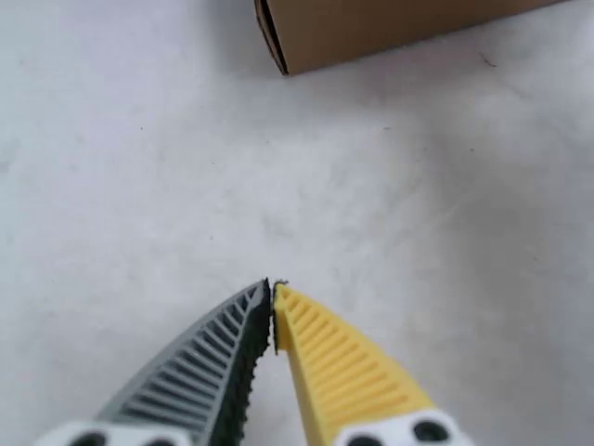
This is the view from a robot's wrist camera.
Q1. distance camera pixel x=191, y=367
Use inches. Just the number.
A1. 3.7

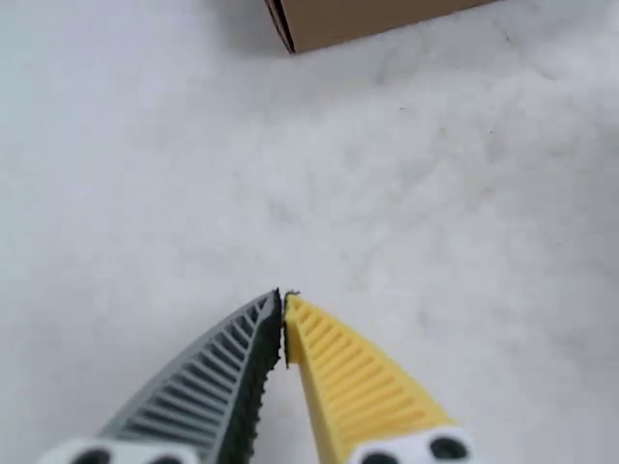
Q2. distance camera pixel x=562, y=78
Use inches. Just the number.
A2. 6.9

